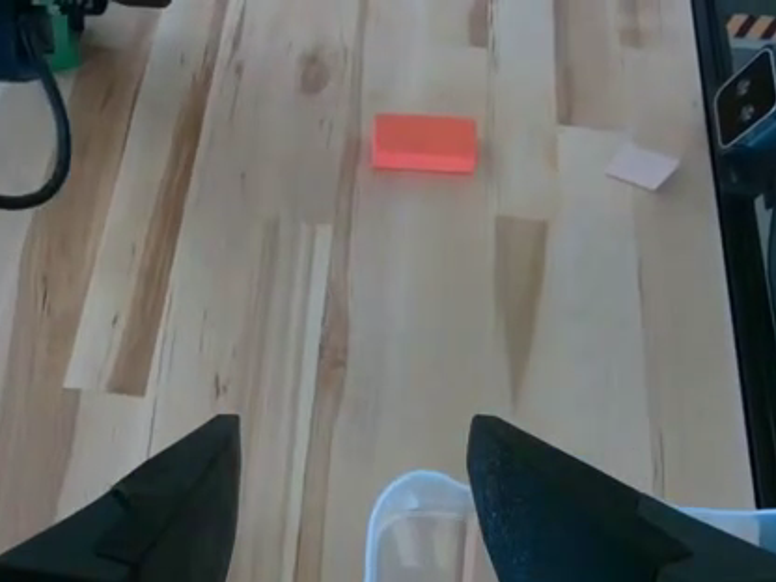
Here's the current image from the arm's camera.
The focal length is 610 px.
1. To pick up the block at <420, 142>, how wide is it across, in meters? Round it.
0.03m
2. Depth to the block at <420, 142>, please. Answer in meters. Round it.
0.36m
